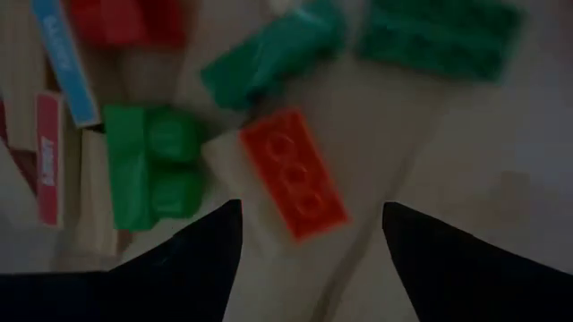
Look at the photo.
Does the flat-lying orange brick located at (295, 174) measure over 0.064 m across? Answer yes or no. no
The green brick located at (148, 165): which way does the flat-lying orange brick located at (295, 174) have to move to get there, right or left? left
